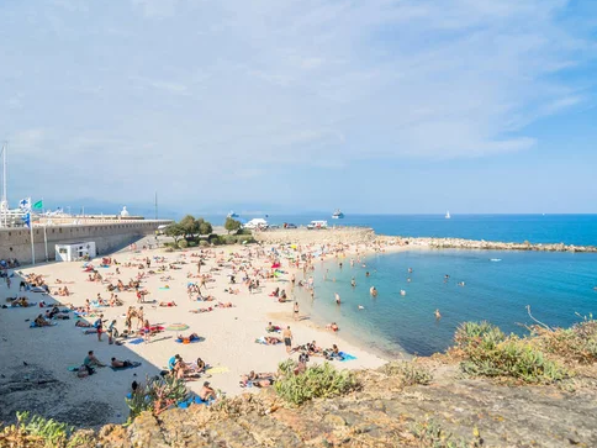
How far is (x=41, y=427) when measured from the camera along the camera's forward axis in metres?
4.32

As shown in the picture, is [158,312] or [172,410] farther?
[158,312]

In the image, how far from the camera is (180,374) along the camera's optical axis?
13358 mm

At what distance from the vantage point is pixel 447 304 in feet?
92.7

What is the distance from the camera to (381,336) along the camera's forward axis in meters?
20.8

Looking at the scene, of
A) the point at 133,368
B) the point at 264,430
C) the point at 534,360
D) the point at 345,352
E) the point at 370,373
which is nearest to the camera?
the point at 264,430

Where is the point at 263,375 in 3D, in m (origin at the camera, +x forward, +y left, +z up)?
(14.24, 1.31, -5.70)

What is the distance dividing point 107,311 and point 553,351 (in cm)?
2311

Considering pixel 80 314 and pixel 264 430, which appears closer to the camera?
pixel 264 430

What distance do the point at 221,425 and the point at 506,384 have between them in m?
3.94

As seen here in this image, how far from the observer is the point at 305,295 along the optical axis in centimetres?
3079

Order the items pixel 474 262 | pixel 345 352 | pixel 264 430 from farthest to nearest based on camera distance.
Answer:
pixel 474 262, pixel 345 352, pixel 264 430

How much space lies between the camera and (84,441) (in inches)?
159

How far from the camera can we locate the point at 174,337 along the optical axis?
61.2 feet

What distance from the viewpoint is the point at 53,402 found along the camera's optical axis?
11669 mm

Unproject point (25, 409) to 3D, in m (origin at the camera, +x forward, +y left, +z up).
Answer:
(11.14, 7.90, -5.37)

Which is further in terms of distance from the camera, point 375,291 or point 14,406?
point 375,291

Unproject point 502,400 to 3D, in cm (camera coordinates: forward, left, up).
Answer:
(475, -259, -224)

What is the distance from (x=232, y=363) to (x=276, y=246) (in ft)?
149

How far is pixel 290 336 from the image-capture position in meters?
18.5

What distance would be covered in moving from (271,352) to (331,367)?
12.3 metres

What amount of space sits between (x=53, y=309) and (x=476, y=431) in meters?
24.0

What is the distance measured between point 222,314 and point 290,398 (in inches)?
759
